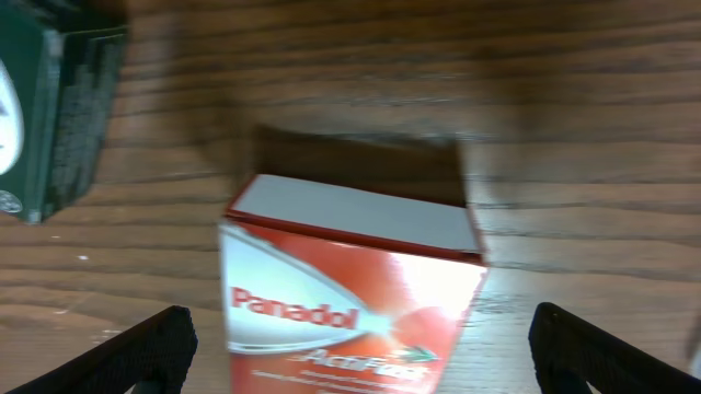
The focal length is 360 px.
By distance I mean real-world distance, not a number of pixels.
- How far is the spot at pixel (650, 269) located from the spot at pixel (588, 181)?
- 44 millimetres.
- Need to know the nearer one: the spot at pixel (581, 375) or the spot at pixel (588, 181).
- The spot at pixel (581, 375).
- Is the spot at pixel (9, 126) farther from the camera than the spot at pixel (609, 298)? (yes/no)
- No.
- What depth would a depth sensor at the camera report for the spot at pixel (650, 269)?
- 119 millimetres.
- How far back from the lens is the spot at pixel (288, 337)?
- 111 millimetres.
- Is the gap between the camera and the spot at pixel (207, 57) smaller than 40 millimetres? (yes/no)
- No.
